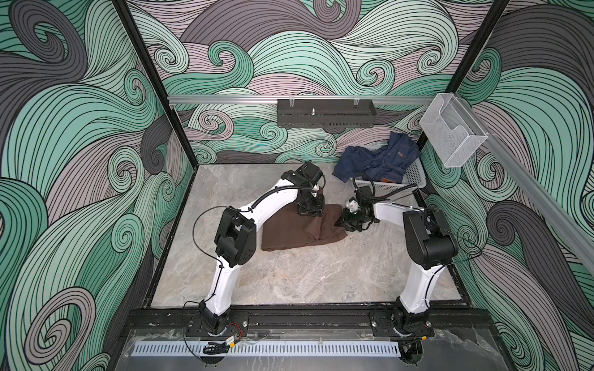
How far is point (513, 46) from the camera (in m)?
0.709
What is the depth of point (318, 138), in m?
1.179
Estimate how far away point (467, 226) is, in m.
0.886
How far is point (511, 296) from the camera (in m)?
0.707
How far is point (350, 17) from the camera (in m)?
0.774
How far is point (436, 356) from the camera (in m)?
0.699
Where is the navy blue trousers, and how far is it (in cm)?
(401, 149), 114.2 cm
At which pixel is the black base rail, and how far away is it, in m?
(145, 319), 0.762 m
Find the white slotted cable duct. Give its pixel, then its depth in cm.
(380, 348), 71.5 cm
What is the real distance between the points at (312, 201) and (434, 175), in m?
0.689
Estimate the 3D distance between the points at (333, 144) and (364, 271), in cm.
64.9
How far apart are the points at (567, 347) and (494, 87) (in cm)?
76.6
